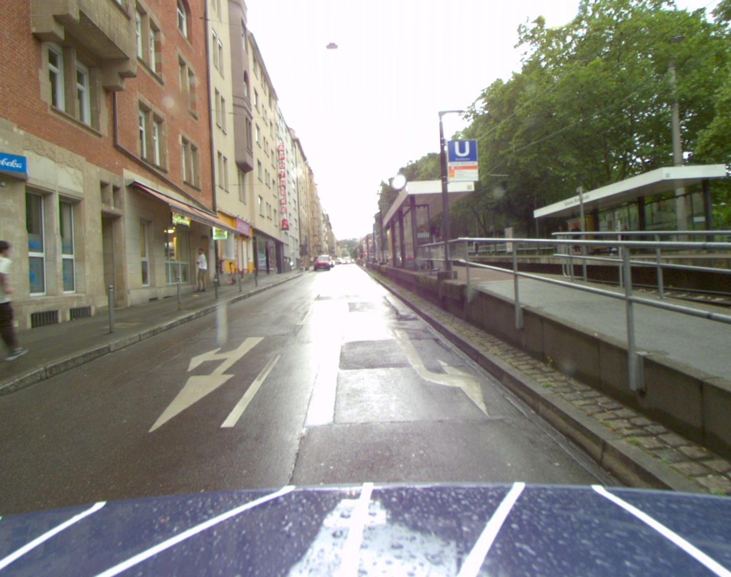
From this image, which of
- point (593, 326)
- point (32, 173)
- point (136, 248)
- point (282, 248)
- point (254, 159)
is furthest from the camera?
point (282, 248)

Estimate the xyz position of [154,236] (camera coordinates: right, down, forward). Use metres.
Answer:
(-7.31, -1.82, 15.46)

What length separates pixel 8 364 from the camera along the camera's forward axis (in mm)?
6393

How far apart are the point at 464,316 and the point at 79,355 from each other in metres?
6.76

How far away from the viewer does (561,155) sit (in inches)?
1252

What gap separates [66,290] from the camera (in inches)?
439

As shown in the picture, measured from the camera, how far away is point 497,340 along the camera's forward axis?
22.7ft

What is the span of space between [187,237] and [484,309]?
51.2ft

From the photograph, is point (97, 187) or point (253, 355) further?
point (97, 187)

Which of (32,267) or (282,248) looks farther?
(282,248)

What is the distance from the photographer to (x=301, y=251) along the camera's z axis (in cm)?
6194

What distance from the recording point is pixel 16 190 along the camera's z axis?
29.7 feet

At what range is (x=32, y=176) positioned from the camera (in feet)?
31.4

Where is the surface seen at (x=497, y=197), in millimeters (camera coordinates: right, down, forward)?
(11982, -8240, 39923)

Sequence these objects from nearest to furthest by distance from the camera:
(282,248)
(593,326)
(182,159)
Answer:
1. (593,326)
2. (182,159)
3. (282,248)

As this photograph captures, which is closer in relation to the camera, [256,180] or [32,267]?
[32,267]

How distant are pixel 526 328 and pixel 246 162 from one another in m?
25.6

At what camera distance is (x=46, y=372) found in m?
6.34

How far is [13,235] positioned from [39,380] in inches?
184

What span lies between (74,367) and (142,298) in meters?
8.13

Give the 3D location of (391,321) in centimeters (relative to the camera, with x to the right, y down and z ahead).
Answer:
(66, 81, 1136)

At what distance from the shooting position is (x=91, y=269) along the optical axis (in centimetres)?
1164

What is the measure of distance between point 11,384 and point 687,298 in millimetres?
15848
